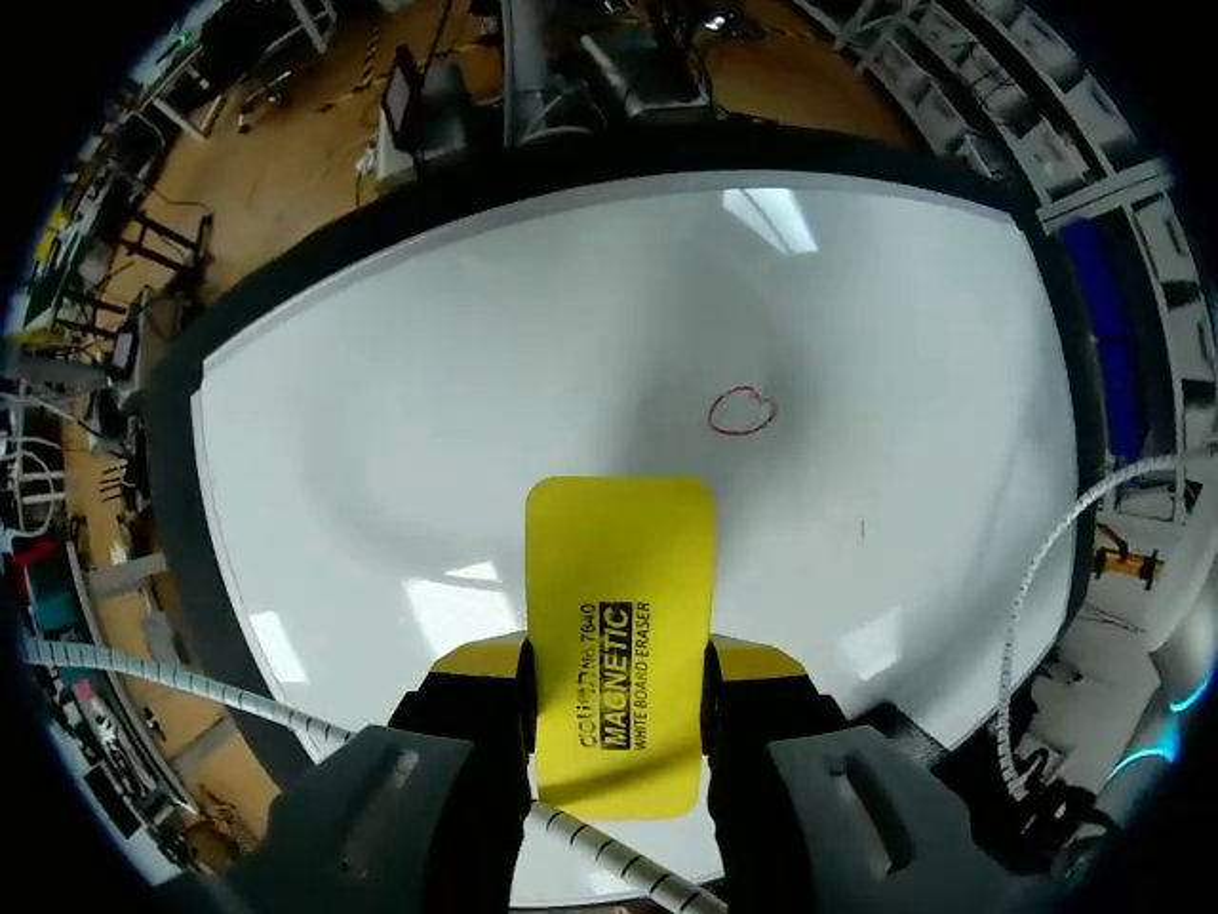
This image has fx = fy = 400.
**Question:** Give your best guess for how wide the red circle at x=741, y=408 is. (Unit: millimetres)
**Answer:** Roughly 28 millimetres.

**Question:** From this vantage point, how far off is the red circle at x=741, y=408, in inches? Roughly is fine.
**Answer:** Roughly 8 inches.

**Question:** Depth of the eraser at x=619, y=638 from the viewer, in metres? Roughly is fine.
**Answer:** Roughly 0.09 metres.

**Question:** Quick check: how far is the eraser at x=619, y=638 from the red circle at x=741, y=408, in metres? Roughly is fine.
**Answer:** Roughly 0.16 metres.

